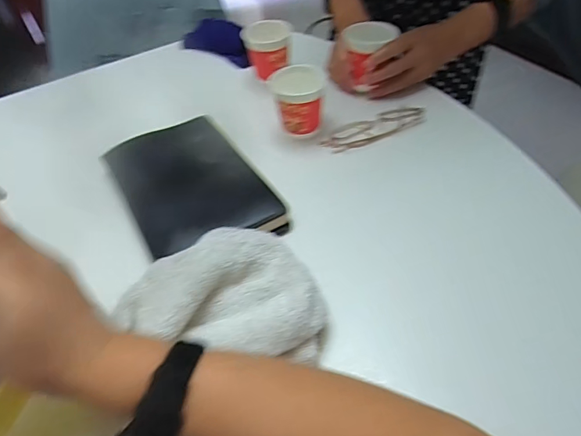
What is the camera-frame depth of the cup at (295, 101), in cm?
54.5
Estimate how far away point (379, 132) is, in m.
0.544
